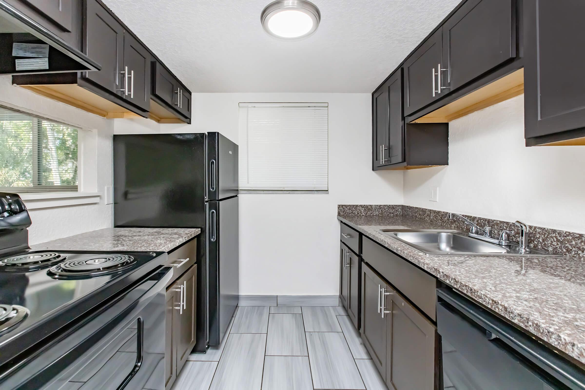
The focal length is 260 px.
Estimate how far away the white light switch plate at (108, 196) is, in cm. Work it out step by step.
Endpoints: (109, 185), (109, 204)
True span ≈ 14.4 cm
Span in pixels = 204 − 185 = 19 px
Depth = focal length × true span ÷ span in pixels = 260 × 14.4 ÷ 19 = 197.1 cm
